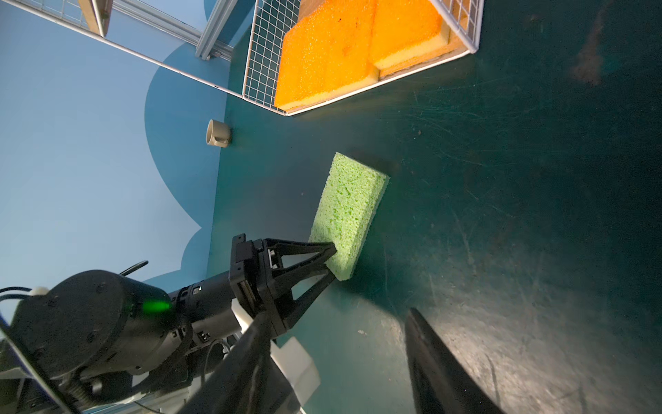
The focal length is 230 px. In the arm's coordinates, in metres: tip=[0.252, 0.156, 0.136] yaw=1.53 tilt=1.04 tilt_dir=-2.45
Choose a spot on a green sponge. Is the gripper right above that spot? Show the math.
Green sponge: at (355, 187)
Going straight down, the gripper lands at: (458, 285)
Gap right in the picture ≈ -0.085 m
Gap up in the picture ≈ 0.085 m
Picture right, in the arm's axes = (cos(yaw), sin(yaw)) = (cos(1.53), sin(1.53)) = (0.041, 0.999)
Picture up, in the arm's axes = (-sin(yaw), cos(yaw)) = (-0.999, 0.041)
Move = gap right × picture right + gap up × picture up = -0.085 × (0.041, 0.999) + 0.085 × (-0.999, 0.041) = (-0.088, -0.081) m
New position = tip + move = (0.252, 0.156) + (-0.088, -0.081) = (0.164, 0.075) m
Distance to move = √((-0.088)² + (-0.081)²) = 0.120 m
Lined up (within 0.02 m)? 0.120 ≥ 0.02, so no
